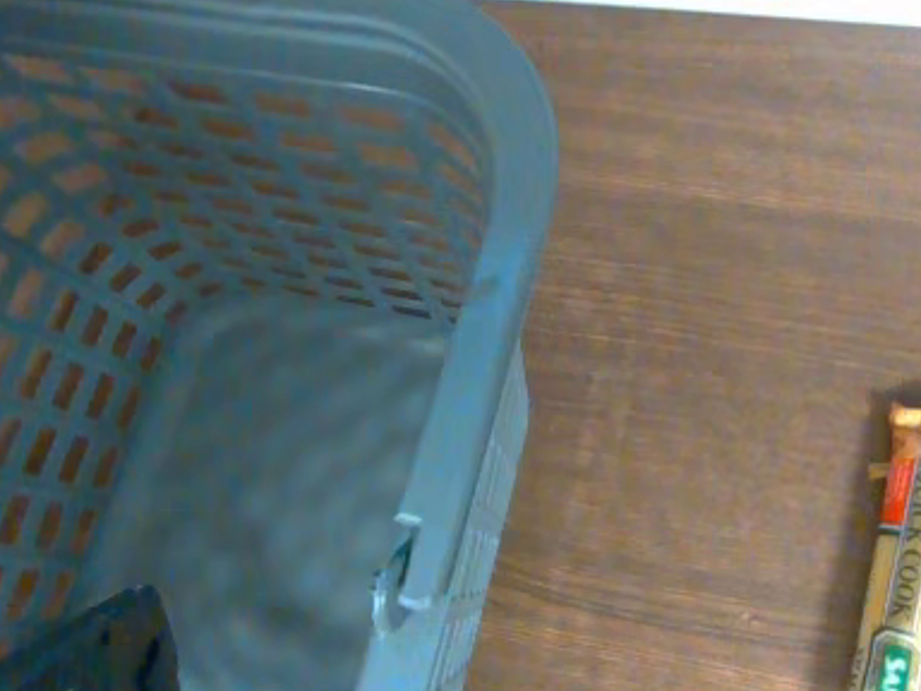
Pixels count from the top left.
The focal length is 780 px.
quick check: the basket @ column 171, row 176 left or right of the tool tip Left
Along the approach direction, how far is the basket past the fingertips? Approximately 297 mm
